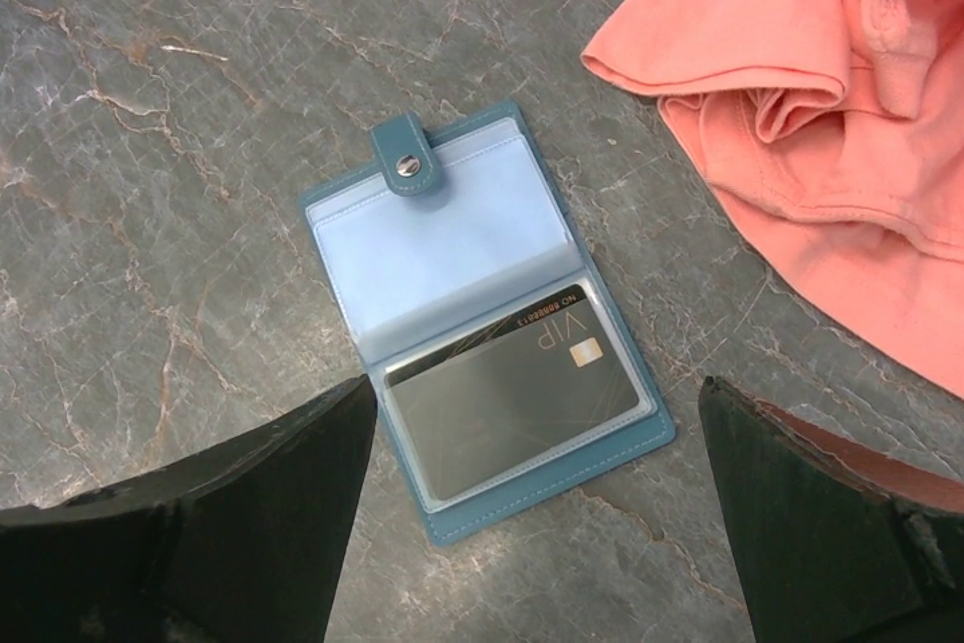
- Am I, at my fingertips, closer than 0.08 metres to the pink cloth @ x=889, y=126? (Y/N)
- N
- How far should you strafe to line up with the card holder @ x=522, y=407? (Unit: metres)
- left by 0.006 metres
- How far should I advance the hand so its fingertips are level with the card holder @ x=522, y=407? (Unit: metres)
- 0.034 metres
